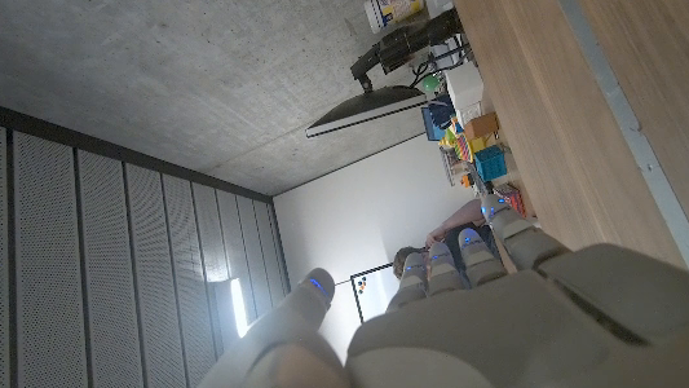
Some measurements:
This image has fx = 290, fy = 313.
The depth of the spot at (275, 225) is 9.0 feet.
The straight-line distance between the spot at (136, 114) and the spot at (425, 212) is 6.4 feet.
Measured from the camera, the farther of the spot at (614, 199) and the spot at (136, 114) is the spot at (136, 114).
The spot at (425, 212) is more remote from the camera than the spot at (653, 149) by 7.1 feet.
The estimated depth of the spot at (230, 224) from the camera is 7.3 feet.
